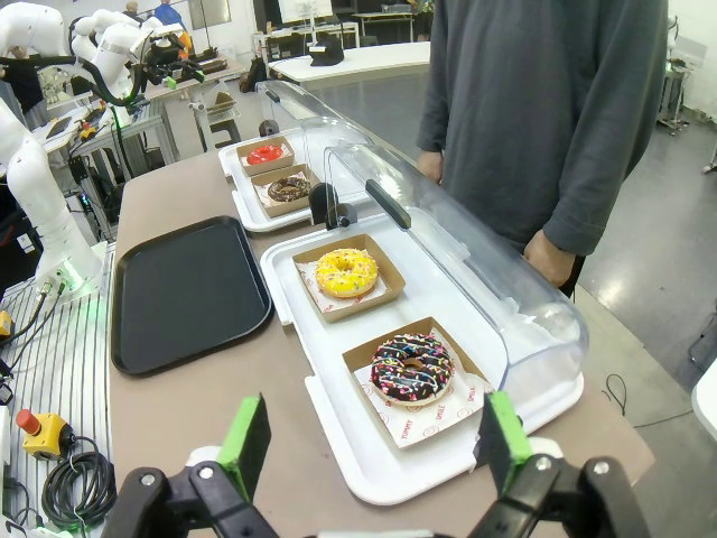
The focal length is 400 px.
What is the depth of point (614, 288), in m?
1.679
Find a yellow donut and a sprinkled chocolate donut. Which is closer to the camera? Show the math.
Yellow donut: pixel (347, 271), depth ~ 59.2 cm
Sprinkled chocolate donut: pixel (411, 370), depth ~ 44.4 cm
Comparison: 44.4 < 59.2
Closer: sprinkled chocolate donut
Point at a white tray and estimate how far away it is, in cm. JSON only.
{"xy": [384, 473], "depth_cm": 38.3}
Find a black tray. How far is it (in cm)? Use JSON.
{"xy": [191, 288], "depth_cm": 64.0}
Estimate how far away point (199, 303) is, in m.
0.611
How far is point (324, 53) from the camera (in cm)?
188.0
